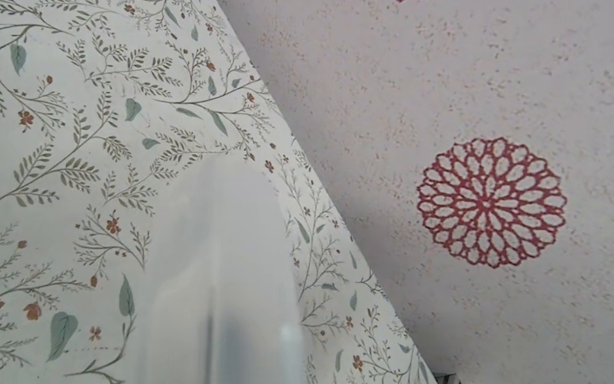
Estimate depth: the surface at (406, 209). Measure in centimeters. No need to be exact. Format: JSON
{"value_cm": 70}
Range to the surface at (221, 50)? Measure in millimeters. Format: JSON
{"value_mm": 573}
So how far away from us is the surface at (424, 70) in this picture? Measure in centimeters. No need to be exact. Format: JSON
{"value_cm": 63}
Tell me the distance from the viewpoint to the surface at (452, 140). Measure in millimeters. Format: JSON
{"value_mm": 643}
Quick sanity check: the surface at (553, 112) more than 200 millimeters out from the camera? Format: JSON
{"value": true}
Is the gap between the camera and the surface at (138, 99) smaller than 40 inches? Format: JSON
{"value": true}
